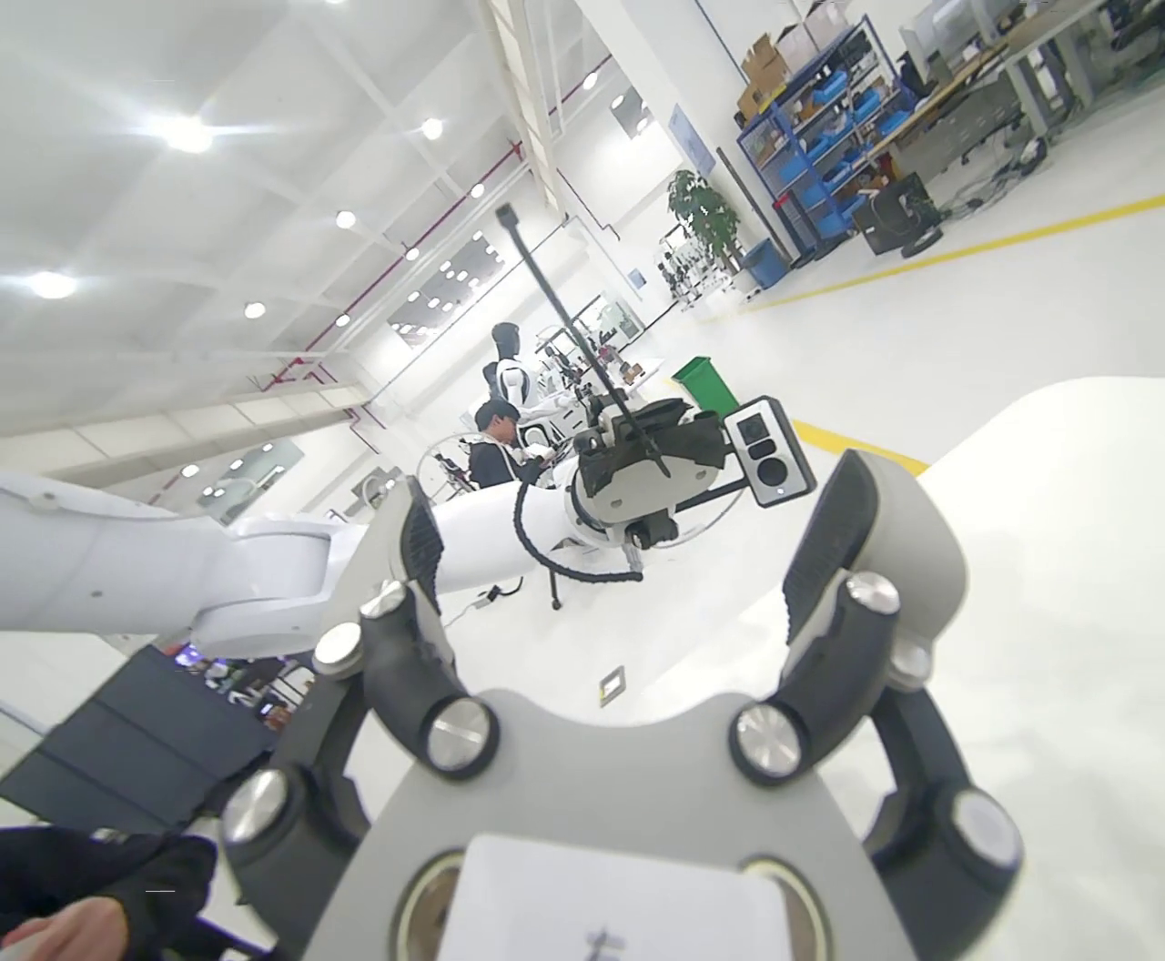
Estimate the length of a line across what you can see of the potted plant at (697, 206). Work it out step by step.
Real span: about 114.5 cm
Opposite edges: (672, 179), (738, 251)
Span in the image = sqrt((738 - 672)^2 + (251 - 179)^2) = 98 px
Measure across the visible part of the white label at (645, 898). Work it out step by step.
Real span: about 3.4 cm
Opposite edges: (454, 898), (782, 898)
Span in the image = 782 - 454 = 328 px
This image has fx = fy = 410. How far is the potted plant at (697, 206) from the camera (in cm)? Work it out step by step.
Distance from the camera = focal length * real span / span in the image = 410 * 114.5 / 98 = 479.0 cm
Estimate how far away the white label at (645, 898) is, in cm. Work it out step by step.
Distance from the camera = focal length * real span / span in the image = 410 * 3.4 / 328 = 4.2 cm
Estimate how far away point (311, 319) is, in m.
5.73
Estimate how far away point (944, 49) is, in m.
2.77
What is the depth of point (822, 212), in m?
4.17
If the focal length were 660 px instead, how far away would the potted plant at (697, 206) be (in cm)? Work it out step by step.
Distance from the camera = focal length * real span / span in the image = 660 * 114.5 / 98 = 771.1 cm
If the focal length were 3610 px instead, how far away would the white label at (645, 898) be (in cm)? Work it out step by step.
Distance from the camera = focal length * real span / span in the image = 3610 * 3.4 / 328 = 37.4 cm
